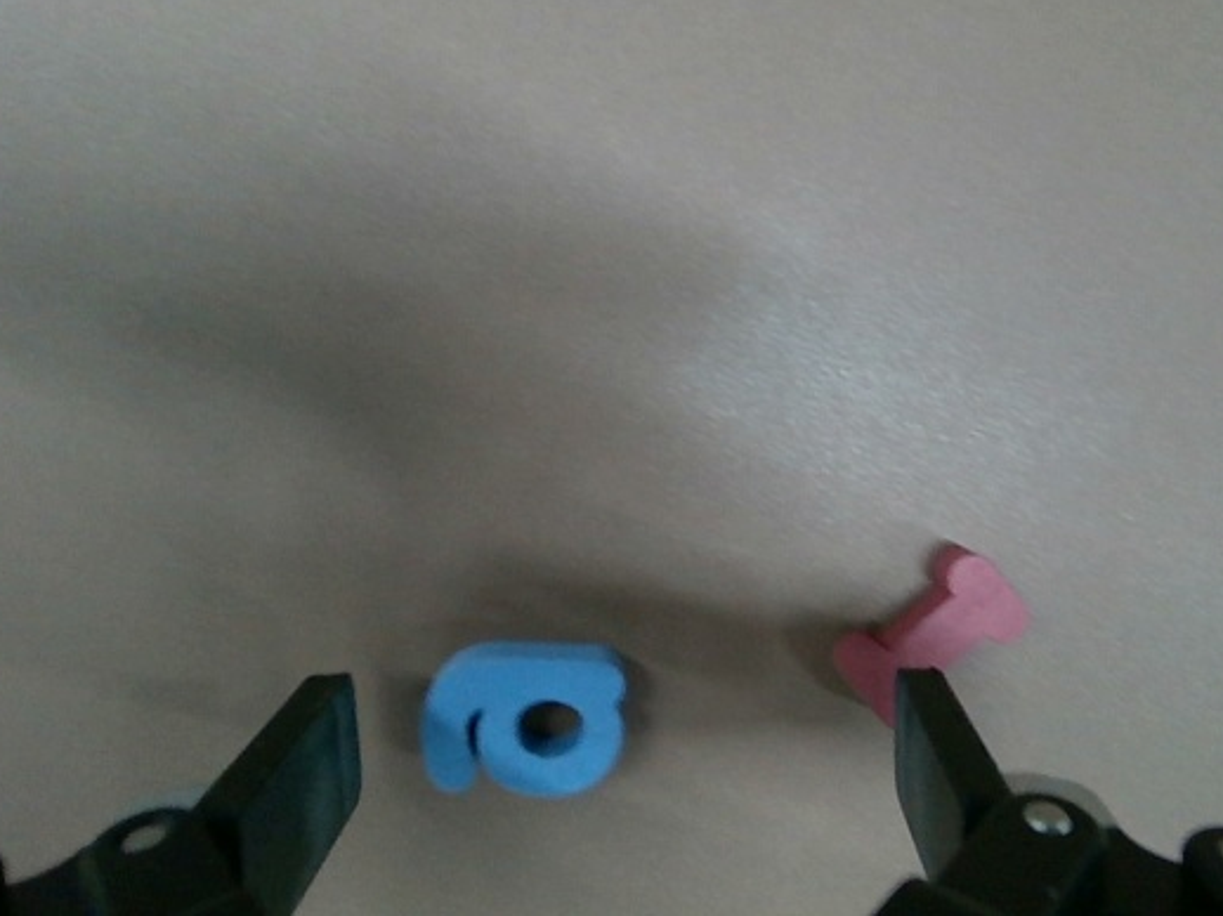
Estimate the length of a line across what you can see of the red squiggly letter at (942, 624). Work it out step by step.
Actual size ≈ 3.2 cm
Opposite edges: (863, 700), (998, 572)
Size in pixels = √((998 − 863)² + (700 − 572)²) = 186 px
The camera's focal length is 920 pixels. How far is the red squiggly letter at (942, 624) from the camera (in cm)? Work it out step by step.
Depth = focal length × actual size ÷ size in pixels = 920 × 3.2 ÷ 186 = 15.8 cm
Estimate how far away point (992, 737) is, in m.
0.165
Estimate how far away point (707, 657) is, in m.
0.159
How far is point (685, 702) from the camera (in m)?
0.159
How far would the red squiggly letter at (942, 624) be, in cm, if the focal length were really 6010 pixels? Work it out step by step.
Depth = focal length × actual size ÷ size in pixels = 6010 × 3.2 ÷ 186 = 103.4 cm
